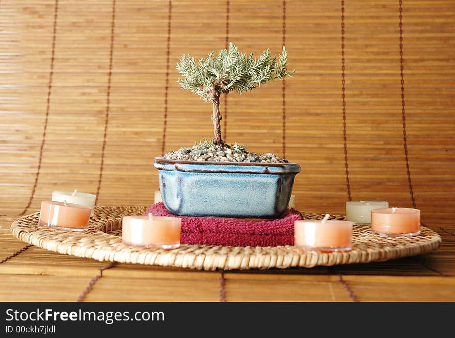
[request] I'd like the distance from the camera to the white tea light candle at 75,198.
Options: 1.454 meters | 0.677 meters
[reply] 0.677 meters
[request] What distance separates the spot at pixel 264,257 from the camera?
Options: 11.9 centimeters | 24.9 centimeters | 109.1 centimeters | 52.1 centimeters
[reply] 52.1 centimeters
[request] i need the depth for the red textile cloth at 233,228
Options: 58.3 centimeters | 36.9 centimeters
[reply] 58.3 centimeters
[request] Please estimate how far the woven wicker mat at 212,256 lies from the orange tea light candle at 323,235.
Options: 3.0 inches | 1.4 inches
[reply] 3.0 inches
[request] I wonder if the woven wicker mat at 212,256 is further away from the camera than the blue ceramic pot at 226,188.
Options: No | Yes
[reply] No
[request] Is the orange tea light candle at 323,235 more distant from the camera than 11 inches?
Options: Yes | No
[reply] Yes
